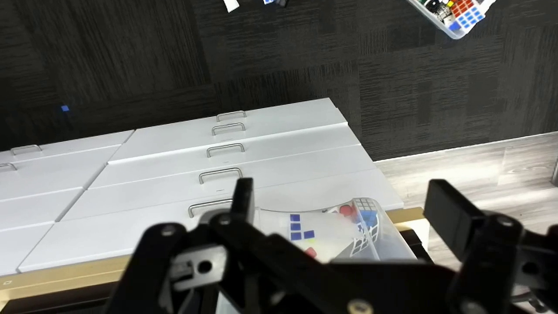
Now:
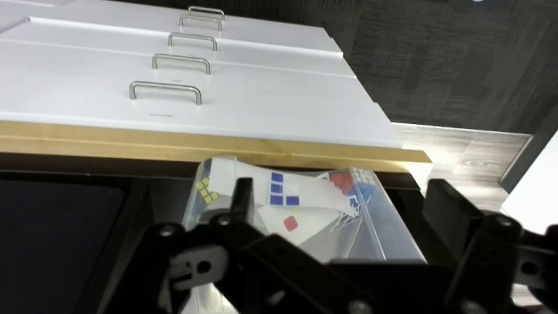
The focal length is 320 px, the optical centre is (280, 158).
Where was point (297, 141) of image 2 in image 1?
hidden
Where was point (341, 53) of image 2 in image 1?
[345, 122]
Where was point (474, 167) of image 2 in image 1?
[519, 173]
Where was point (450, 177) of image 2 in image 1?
[497, 189]
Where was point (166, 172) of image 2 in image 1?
hidden
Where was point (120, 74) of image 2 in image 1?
[179, 196]
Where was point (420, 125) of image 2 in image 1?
[447, 149]
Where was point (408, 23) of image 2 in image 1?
[404, 69]
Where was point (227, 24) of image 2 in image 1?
[249, 121]
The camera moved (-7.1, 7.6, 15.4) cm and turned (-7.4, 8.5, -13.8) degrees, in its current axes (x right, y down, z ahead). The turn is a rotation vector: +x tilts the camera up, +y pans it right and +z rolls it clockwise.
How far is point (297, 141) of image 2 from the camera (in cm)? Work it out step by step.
Same point in image 1: hidden, so can't triangulate
Depth ≈ 48.1 cm
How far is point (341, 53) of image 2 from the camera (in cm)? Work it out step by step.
Same point in image 1: (345, 122)
Lens distortion: small
Without the rotation = (345, 122) rotated by (7.4, -8.5, 13.8) degrees = (309, 92)
Shift in y = 92 - 53 = 39 px
Pixels from centre = 92 - 158 = -66 px
Depth = (focal length · move down - pixels from centre · move ahead) / shift = (320 · 7.6 - (-66) · 15.4) / 39 = (2432 - (-1016.4)) / 39 = 3448.4 / 39 = 88.4 cm
